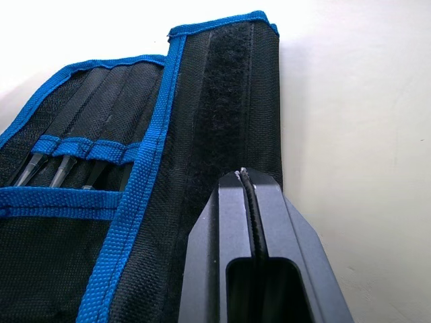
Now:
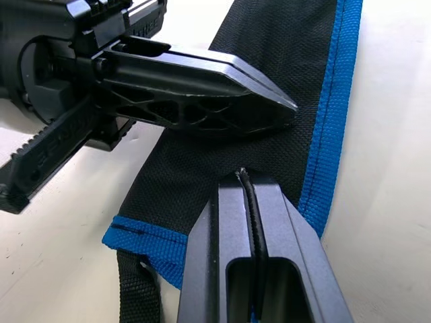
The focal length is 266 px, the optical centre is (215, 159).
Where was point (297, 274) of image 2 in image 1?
on the gripper
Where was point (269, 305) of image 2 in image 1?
on the gripper
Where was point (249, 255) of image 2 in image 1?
on the gripper
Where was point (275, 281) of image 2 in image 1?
on the gripper
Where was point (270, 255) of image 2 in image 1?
on the gripper
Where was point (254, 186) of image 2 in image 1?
on the gripper
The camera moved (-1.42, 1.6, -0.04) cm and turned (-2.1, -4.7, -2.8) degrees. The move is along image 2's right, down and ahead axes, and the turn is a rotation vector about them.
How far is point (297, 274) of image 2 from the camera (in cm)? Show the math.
Same point in image 1: it moves with the camera, so can't triangulate
Estimated depth ≈ 5.5 cm
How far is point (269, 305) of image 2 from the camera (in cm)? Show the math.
Same point in image 1: it moves with the camera, so can't triangulate
Estimated depth ≈ 6.3 cm
